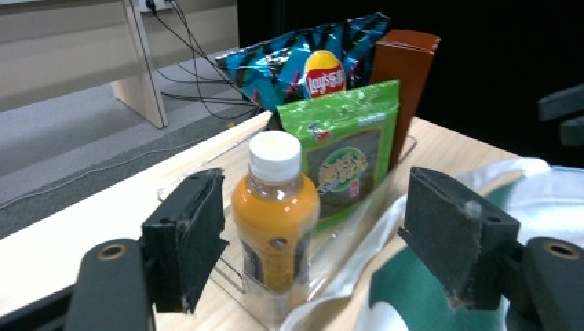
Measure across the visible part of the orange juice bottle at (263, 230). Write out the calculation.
Actual size ≈ 4.9 cm
Edge pixels: (237, 230), (311, 230)
Size in the image = 311 − 237 = 74 px
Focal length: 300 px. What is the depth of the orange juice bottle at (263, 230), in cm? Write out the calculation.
Distance from the camera = focal length × actual size ÷ size in the image = 300 × 4.9 ÷ 74 = 19.9 cm
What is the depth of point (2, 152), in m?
1.42
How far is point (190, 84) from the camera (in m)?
2.04
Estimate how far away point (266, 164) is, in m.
0.17
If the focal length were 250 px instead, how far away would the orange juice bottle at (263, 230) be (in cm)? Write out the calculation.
Distance from the camera = focal length × actual size ÷ size in the image = 250 × 4.9 ÷ 74 = 16.6 cm
